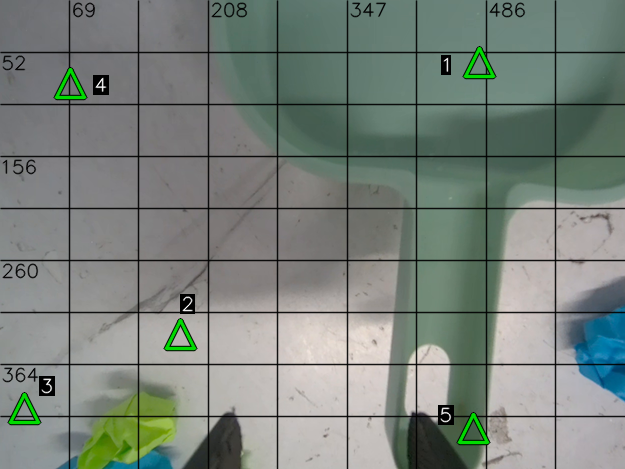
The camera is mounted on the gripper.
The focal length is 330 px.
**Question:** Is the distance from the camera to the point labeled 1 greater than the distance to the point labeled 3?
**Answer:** no

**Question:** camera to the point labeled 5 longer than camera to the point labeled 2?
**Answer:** no

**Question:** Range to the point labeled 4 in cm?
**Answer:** 11.8cm

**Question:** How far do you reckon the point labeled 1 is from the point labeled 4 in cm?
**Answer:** 13.8cm

